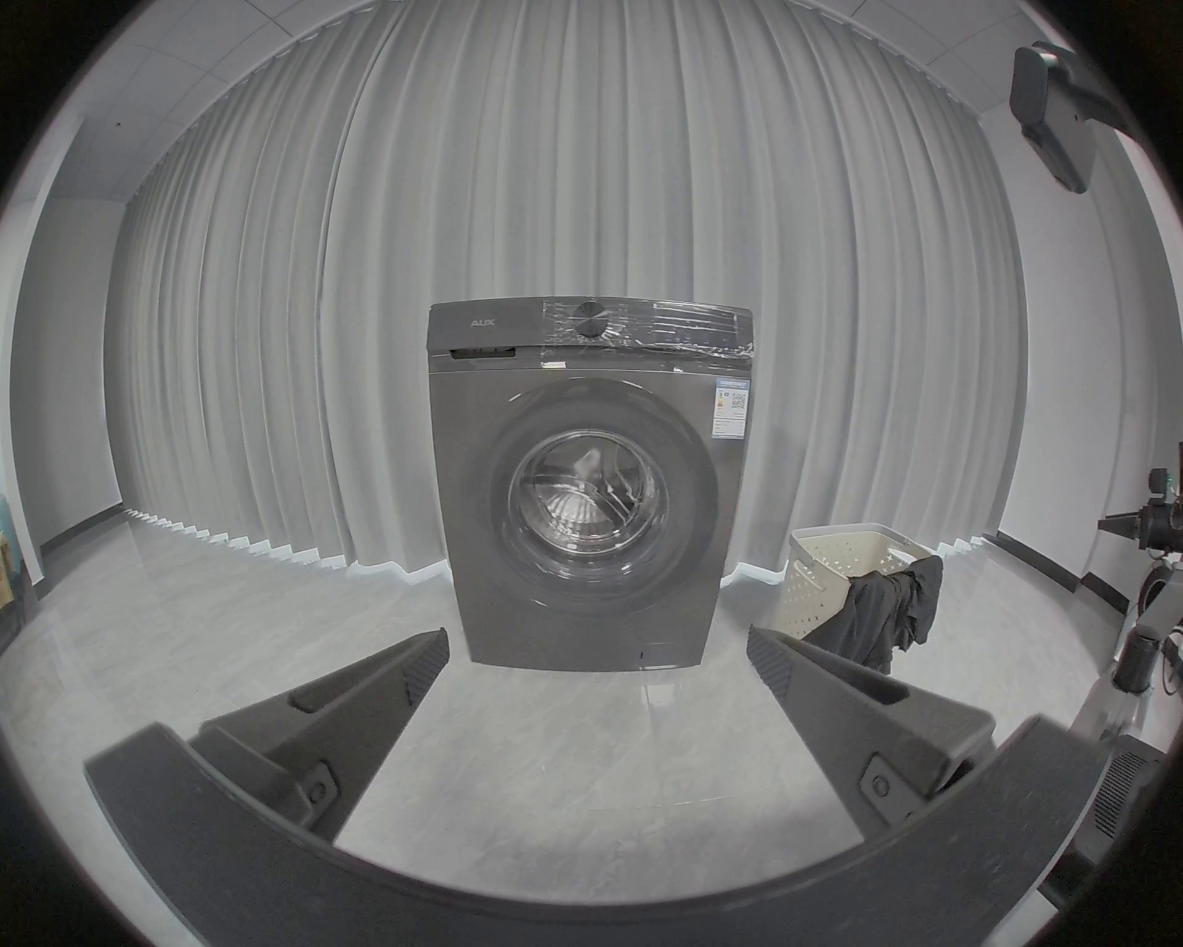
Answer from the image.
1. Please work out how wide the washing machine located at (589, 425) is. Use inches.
roughly 23.4 inches
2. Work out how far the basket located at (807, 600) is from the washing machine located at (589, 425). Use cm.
roughly 65.4 centimetres
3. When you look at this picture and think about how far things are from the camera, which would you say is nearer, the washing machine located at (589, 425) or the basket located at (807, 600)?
The washing machine is nearer the lens.
